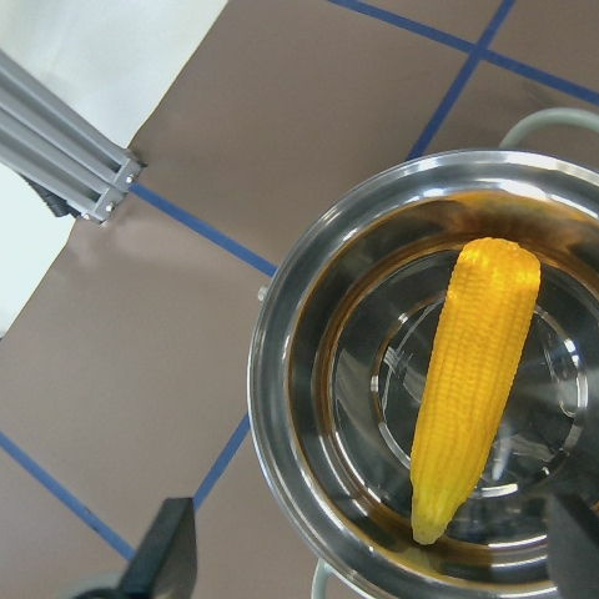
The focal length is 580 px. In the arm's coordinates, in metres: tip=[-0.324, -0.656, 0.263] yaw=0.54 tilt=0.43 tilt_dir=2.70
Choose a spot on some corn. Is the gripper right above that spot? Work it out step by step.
Corn: at (486, 315)
Spot straight below the gripper: (422, 475)
Gap right in the image ≈ 0.042 m
Gap up in the image ≈ 0.088 m
Image right, in the arm's axes = (cos(yaw), sin(yaw)) = (cos(0.54), sin(0.54)) = (0.858, 0.514)
Image up, in the arm's axes = (-sin(yaw), cos(yaw)) = (-0.514, 0.858)
Move = gap right × image right + gap up × image up = 0.042 × (0.858, 0.514) + 0.088 × (-0.514, 0.858) = (-0.009, 0.097) m
New position = tip + move = (-0.324, -0.656) + (-0.009, 0.097) = (-0.333, -0.559) m
Length of the move = √((-0.009)² + 0.097²) = 0.097 m
Lined up (within 0.02 m)? 0.097 ≥ 0.02, so no
